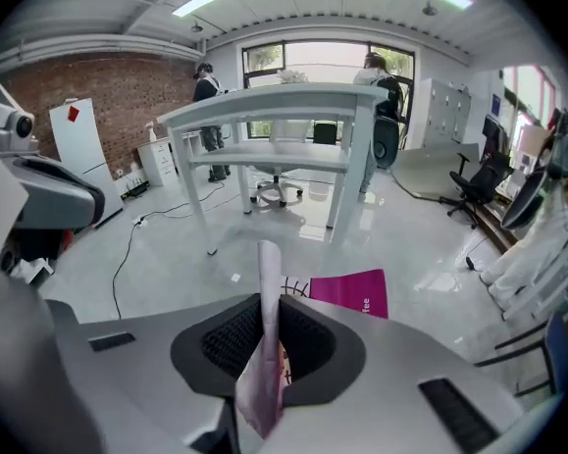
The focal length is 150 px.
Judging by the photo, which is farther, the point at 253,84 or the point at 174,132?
the point at 253,84

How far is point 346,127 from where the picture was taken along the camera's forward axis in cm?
67.4

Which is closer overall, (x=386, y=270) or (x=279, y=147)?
(x=279, y=147)

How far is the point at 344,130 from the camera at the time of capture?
68.7 cm

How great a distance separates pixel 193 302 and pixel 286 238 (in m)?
0.674

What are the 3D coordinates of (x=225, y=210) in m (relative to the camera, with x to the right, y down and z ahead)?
(-0.544, -0.154, 1.304)

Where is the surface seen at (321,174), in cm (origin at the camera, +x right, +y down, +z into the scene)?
(57.3, -80.2, 216.0)

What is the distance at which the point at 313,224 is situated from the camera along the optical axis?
114.0 centimetres

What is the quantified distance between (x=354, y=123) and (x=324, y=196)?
1.258 meters

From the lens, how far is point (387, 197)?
5.168ft

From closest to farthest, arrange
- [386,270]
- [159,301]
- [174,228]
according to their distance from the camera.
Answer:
[159,301] → [386,270] → [174,228]

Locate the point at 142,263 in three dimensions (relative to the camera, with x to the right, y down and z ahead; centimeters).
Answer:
(-96.6, 26.1, 75.8)

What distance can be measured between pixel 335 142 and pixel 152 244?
10.533 feet

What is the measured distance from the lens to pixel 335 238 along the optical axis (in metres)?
0.522

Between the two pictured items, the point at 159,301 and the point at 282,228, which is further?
the point at 282,228

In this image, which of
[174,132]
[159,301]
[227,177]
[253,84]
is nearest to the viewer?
[174,132]

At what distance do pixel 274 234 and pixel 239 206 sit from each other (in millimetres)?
545

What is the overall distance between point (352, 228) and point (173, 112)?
125.5 centimetres

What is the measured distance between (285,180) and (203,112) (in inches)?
62.42

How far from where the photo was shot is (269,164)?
496 mm

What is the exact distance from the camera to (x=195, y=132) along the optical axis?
91.75 inches

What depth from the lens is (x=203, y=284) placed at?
2.290ft

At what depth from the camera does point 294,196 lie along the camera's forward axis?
1518 mm
